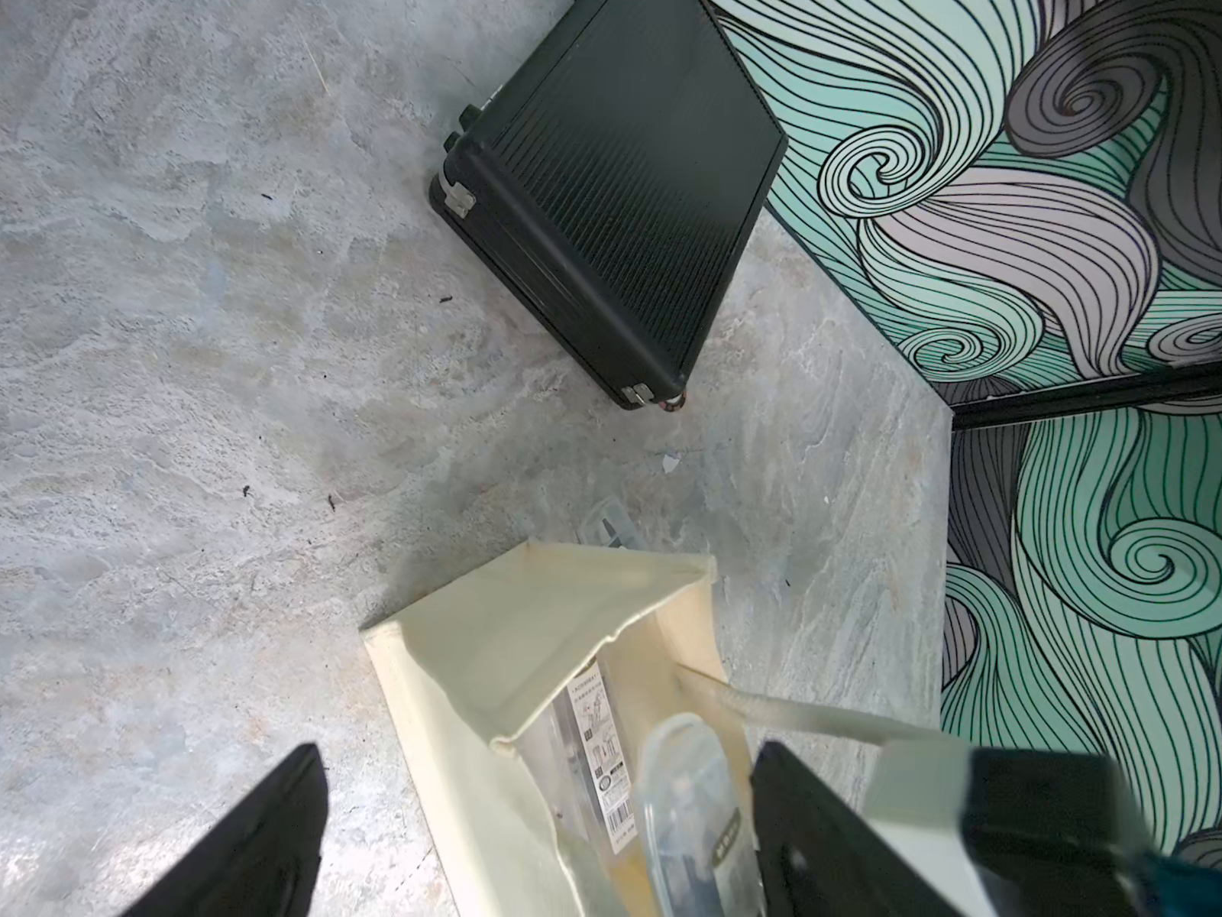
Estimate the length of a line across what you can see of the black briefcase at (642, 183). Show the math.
Actual span ≈ 20.4 cm
Edge pixels: (526, 62), (731, 277)
Span in pixels = √((731 - 526)² + (277 - 62)²) = 297 px
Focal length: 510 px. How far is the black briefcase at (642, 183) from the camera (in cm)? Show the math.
Depth = focal length × actual span / span in pixels = 510 × 20.4 / 297 = 35.0 cm
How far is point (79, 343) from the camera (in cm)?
23.8
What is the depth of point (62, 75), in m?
0.245
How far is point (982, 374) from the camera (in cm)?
77.3
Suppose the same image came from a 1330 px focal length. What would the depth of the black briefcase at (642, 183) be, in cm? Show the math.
Depth = focal length × actual span / span in pixels = 1330 × 20.4 / 297 = 91.4 cm
